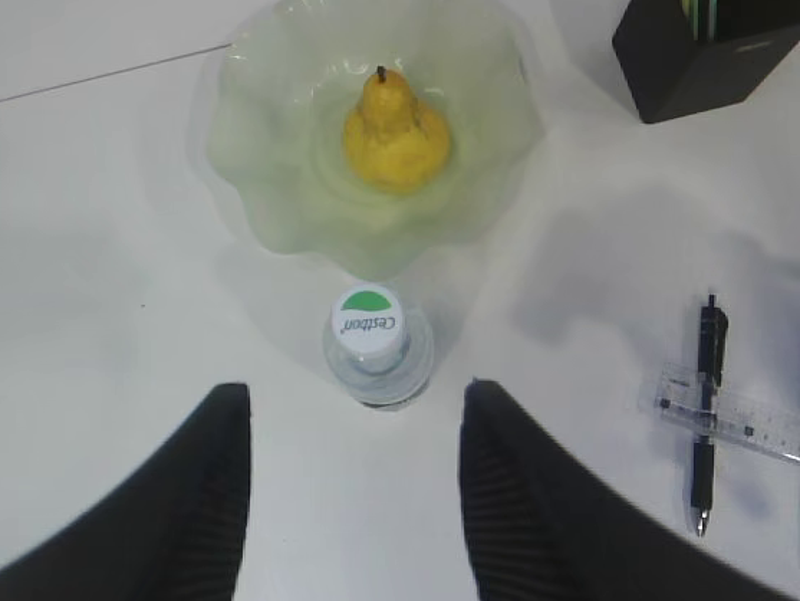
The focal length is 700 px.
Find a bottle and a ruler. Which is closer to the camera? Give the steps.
Bottle: pixel (377, 335), depth ≈ 30.2 cm
Ruler: pixel (760, 427), depth ≈ 44.0 cm
Compare the depths: 30.2 < 44.0
Answer: bottle
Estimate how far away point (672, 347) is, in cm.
45.9
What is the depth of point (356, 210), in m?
0.502
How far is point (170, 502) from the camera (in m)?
0.081
